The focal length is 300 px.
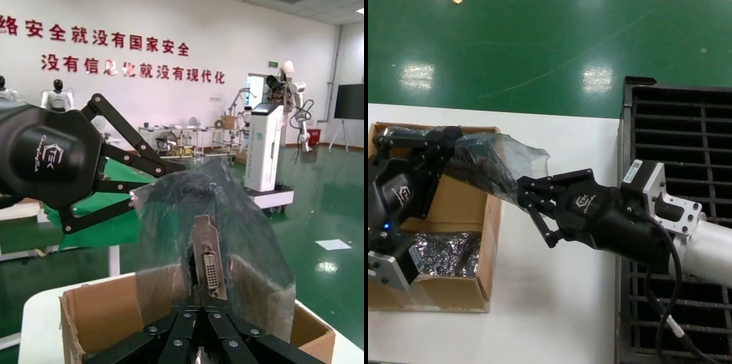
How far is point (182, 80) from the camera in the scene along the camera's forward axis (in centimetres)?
614.4

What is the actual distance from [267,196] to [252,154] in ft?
1.54

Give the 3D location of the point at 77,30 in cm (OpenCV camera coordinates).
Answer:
(-187.0, -272.9, 530.4)

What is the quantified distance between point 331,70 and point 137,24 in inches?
196.27

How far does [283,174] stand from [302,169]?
606 millimetres

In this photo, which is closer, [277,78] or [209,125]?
[277,78]

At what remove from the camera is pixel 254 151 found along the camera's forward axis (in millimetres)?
3129

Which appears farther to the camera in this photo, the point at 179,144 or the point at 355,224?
the point at 179,144

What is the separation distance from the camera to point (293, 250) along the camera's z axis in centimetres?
249.5

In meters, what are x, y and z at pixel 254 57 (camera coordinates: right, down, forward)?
(1.602, -2.762, 6.564)

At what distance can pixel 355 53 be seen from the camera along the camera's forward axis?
7.01m

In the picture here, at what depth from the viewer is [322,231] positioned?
9.487 ft

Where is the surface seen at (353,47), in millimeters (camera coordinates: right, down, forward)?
(4088, -3207, 7019)

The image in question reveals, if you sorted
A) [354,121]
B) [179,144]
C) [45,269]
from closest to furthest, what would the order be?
[45,269]
[179,144]
[354,121]

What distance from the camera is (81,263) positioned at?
86.05 inches

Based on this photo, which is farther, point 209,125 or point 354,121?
point 354,121

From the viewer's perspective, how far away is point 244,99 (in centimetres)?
667.7

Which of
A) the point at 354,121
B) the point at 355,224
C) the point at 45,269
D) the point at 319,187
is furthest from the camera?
the point at 354,121

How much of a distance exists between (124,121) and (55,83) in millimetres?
5668

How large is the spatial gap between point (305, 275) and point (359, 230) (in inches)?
48.11

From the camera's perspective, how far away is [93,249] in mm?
2410

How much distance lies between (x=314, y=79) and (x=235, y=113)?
2377 mm

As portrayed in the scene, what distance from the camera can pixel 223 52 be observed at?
20.628 ft
